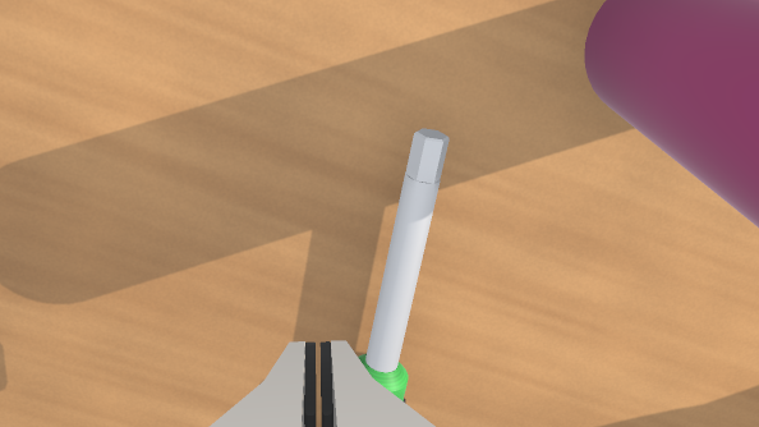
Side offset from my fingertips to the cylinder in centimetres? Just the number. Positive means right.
+6.0
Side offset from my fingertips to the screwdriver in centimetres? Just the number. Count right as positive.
+2.0
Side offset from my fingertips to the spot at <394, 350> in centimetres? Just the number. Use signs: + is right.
+1.8
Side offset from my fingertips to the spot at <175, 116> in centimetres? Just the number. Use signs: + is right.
-3.1
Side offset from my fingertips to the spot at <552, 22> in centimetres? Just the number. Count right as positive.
+5.2
